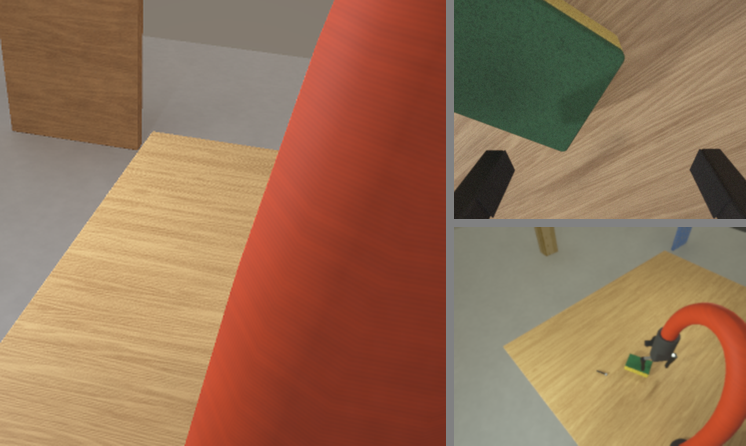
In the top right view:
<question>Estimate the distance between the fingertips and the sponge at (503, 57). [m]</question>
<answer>Something like 0.063 m.</answer>
